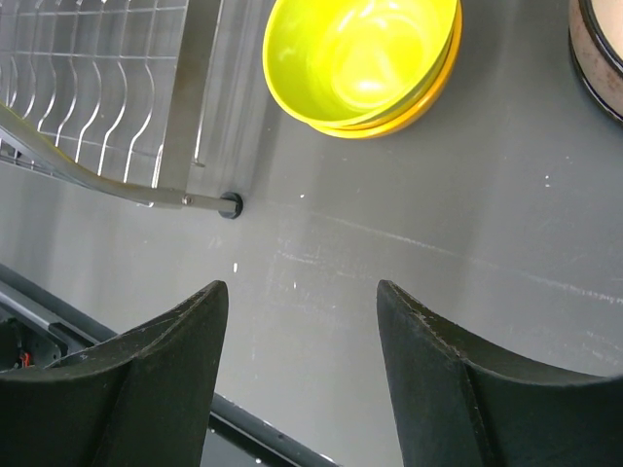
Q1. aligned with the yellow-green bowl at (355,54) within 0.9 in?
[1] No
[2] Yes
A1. 1

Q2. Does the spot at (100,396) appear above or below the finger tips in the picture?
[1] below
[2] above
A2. 1

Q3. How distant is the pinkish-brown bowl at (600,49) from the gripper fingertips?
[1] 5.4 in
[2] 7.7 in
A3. 1

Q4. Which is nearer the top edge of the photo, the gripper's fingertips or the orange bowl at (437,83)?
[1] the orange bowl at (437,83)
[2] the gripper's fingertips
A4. 1

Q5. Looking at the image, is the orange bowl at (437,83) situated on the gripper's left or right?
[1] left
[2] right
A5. 2

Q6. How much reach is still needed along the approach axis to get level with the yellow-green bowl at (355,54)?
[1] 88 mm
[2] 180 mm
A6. 2

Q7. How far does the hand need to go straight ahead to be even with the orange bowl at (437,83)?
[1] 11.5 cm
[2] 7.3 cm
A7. 1

